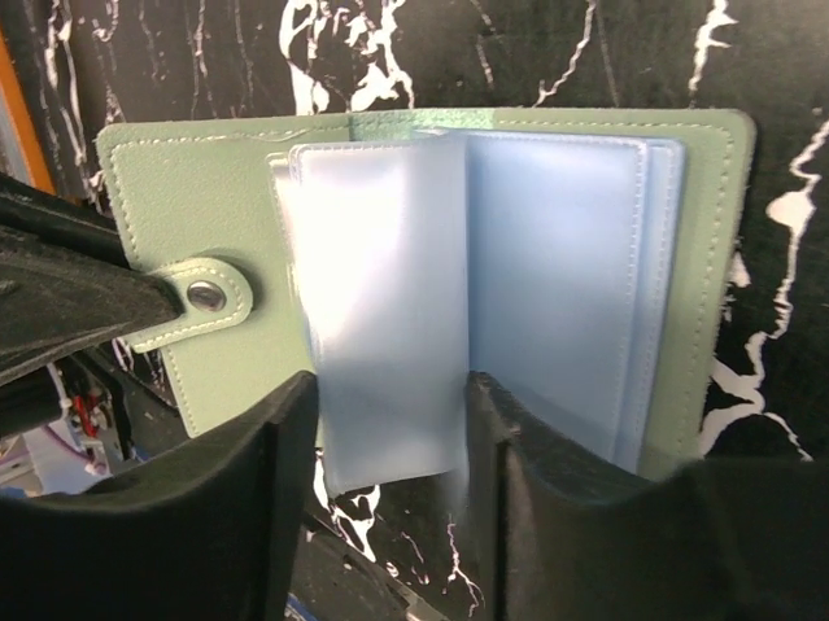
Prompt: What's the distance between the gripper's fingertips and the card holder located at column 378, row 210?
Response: 4.6 cm

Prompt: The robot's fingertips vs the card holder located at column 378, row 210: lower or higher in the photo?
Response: lower

